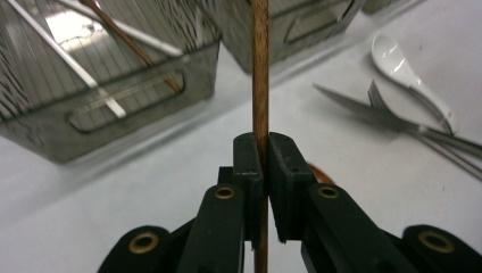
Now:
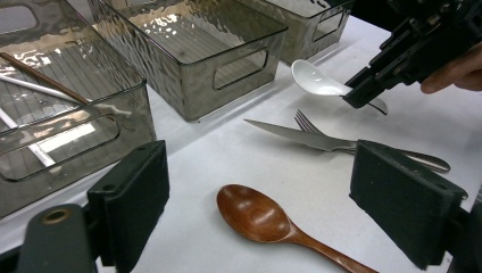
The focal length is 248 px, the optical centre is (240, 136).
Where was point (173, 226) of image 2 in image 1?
hidden
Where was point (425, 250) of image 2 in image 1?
on the gripper
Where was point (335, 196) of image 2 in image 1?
[390, 181]
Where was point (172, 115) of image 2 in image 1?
[230, 63]
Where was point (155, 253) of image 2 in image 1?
hidden
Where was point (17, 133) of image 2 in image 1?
[95, 92]
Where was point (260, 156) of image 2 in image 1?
[321, 126]
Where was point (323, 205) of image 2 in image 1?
[377, 189]
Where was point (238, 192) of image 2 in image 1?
hidden
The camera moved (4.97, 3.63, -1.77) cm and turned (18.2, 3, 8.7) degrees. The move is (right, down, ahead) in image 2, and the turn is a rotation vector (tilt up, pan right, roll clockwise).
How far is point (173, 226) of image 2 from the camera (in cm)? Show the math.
In image 1: hidden, so can't triangulate
Estimated depth ≈ 20.3 cm
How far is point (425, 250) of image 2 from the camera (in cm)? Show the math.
In image 1: it moves with the camera, so can't triangulate
Estimated depth ≈ 6.7 cm
